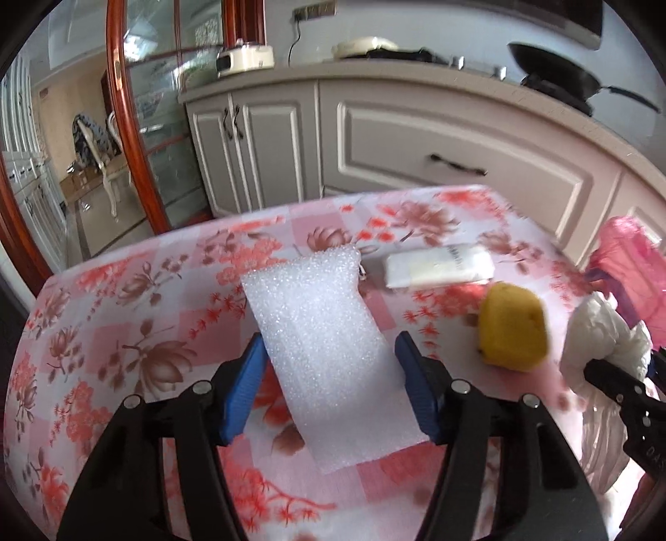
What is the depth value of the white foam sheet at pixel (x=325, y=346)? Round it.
11 cm.

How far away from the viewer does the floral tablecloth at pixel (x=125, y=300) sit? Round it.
21 cm.

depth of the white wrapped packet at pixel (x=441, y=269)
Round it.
19 cm.

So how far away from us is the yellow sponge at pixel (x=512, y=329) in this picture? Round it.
14 cm.

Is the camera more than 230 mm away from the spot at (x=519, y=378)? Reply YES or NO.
NO.

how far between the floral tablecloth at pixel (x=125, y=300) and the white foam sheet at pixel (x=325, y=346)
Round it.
24 cm.

